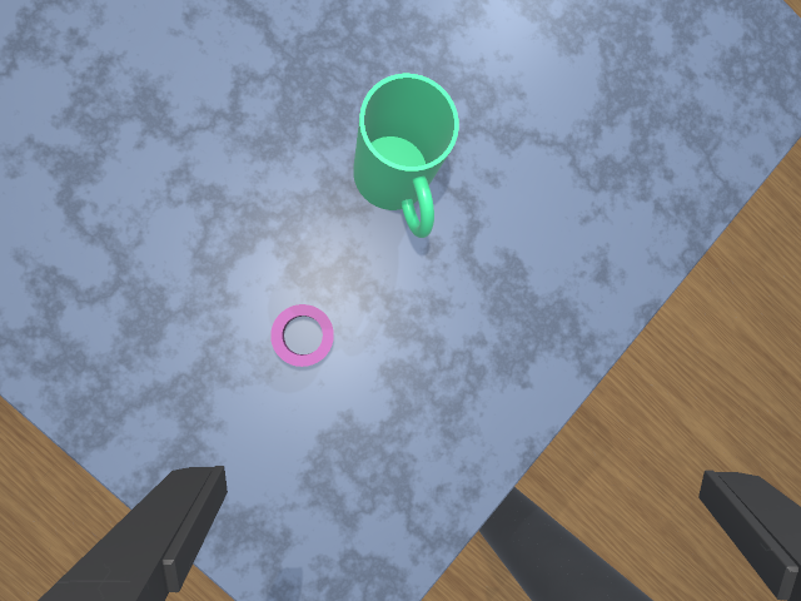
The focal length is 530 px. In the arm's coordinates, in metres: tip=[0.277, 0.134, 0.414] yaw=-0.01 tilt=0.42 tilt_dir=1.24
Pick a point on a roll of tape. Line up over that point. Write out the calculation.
Roll of tape: at (284, 322)
Spot straight below the gripper: (359, 367)
Error right in the image ≈ -0.060 m
Error up in the image ≈ 0.036 m
Image right, in the arm's axes = (cos(yaw), sin(yaw)) = (cos(-0.01), sin(-0.01)) = (1.000, -0.010)
Image up, in the arm's axes = (-sin(yaw), cos(yaw)) = (0.010, 1.000)
Move = error right × image right + error up × image up = -0.060 × (1.000, -0.010) + 0.036 × (0.010, 1.000) = (-0.060, 0.037) m
New position = tip + move = (0.277, 0.134) + (-0.060, 0.037) = (0.217, 0.171) m
Length of the move = √((-0.060)² + 0.037²) = 0.070 m
Already lined up (within 0.02 m)? 0.070 ≥ 0.02, so no
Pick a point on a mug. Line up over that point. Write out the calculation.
Mug: at (407, 138)
Spot straight below the gripper: (359, 367)
Error right in the image ≈ 0.039 m
Error up in the image ≈ 0.196 m
Image right, in the arm's axes = (cos(yaw), sin(yaw)) = (cos(-0.01), sin(-0.01)) = (1.000, -0.010)
Image up, in the arm's axes = (-sin(yaw), cos(yaw)) = (0.010, 1.000)
Move = error right × image right + error up × image up = 0.039 × (1.000, -0.010) + 0.196 × (0.010, 1.000) = (0.041, 0.196) m
New position = tip + move = (0.277, 0.134) + (0.041, 0.196) = (0.318, 0.330) m
Length of the move = √(0.041² + 0.196²) = 0.200 m
Already lined up (within 0.02 m)? 0.200 ≥ 0.02, so no
